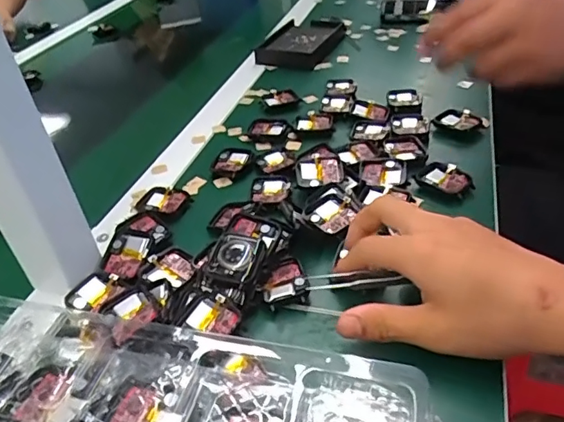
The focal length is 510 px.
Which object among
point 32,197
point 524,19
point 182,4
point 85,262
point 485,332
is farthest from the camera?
point 182,4

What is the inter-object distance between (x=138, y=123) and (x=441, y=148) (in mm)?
1262

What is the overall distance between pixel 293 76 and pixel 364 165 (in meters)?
0.277

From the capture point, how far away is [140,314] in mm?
339

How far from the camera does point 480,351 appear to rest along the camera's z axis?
288 millimetres

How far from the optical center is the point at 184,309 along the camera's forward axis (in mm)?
346

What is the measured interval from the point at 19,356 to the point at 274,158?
29.7 centimetres

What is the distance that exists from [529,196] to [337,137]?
317 mm

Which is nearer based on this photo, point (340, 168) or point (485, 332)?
point (485, 332)

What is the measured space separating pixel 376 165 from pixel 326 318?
185mm

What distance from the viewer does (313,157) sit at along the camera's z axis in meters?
0.475

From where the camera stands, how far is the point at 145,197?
478 millimetres

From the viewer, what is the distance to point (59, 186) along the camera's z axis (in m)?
0.355

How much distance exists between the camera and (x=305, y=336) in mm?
341

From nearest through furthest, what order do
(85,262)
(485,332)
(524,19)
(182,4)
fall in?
(485,332), (85,262), (524,19), (182,4)

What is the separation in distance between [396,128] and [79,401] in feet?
1.327

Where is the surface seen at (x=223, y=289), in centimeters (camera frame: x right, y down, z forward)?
(-4.1, 5.5, 35.6)

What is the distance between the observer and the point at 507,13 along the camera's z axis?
0.433 m

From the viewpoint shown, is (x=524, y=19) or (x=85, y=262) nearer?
(x=85, y=262)

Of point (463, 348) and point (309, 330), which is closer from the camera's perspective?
point (463, 348)

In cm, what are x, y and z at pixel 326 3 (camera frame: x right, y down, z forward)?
(8.7, -40.3, 98.1)

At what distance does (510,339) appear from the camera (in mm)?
278

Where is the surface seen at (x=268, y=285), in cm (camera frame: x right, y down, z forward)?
(-1.0, 5.5, 37.3)
